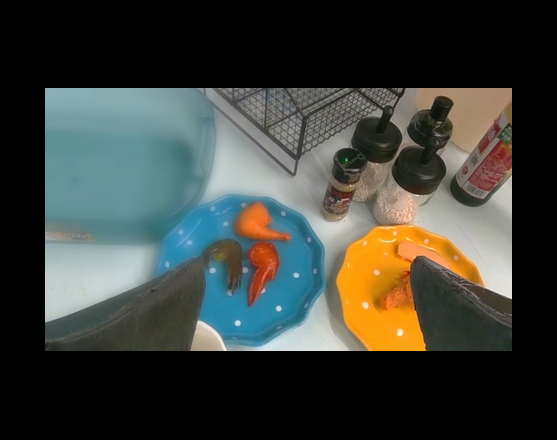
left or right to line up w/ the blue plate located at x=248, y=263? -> left
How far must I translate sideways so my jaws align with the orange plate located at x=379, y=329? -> right by 8.2 cm
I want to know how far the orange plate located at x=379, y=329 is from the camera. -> ~41.2 cm
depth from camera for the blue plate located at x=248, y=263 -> ~43.3 cm
